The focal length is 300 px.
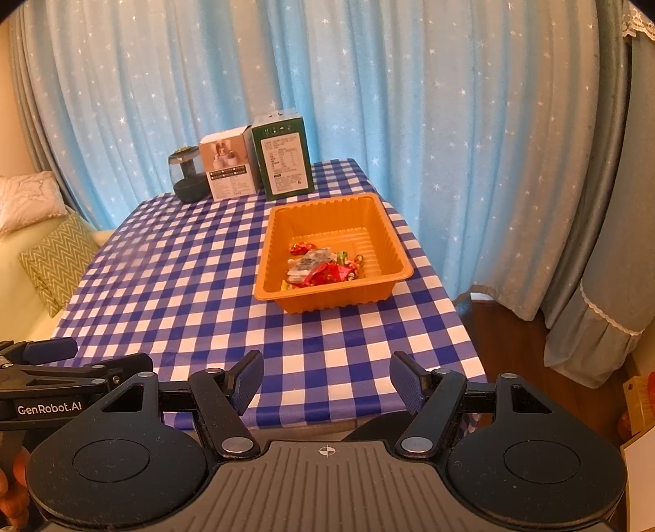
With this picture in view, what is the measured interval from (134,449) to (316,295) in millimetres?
378

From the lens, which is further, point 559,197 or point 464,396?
point 559,197

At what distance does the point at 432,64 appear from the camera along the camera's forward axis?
28.97 inches

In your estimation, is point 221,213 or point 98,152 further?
point 98,152

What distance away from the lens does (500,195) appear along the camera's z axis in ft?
3.358

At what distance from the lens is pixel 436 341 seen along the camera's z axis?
1.273 feet

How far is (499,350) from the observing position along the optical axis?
1197 millimetres

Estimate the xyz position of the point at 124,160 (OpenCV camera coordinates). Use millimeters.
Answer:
(-926, -561, 1102)

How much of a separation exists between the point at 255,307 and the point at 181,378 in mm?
166

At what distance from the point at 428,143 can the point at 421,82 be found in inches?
8.53

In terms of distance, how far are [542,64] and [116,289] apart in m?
1.431

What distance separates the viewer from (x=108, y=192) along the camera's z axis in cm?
126.1

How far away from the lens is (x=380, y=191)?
1.114 metres

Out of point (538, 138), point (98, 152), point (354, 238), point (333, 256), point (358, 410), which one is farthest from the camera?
point (98, 152)

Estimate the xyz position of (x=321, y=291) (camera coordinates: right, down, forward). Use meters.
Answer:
(-0.006, 0.012, 0.402)

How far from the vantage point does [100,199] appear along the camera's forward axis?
1.294 meters

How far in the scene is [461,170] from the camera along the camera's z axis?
94.1 centimetres

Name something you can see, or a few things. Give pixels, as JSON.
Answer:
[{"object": "green zigzag cushion", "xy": [62, 262]}]
